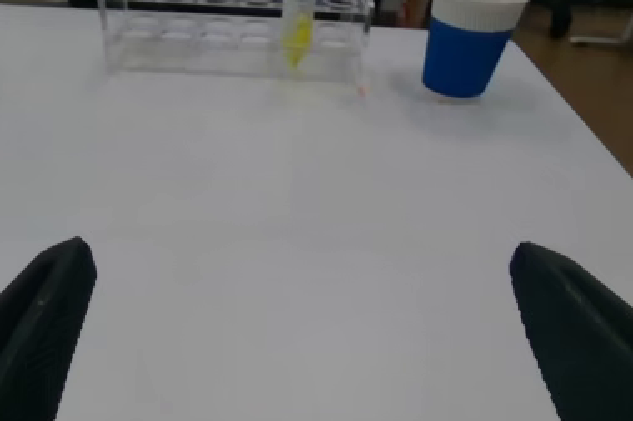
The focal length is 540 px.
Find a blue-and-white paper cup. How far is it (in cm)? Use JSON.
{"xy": [478, 2], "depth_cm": 42.6}
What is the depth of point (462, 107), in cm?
48.7
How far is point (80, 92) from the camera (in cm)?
47.3
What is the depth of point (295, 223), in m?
0.352
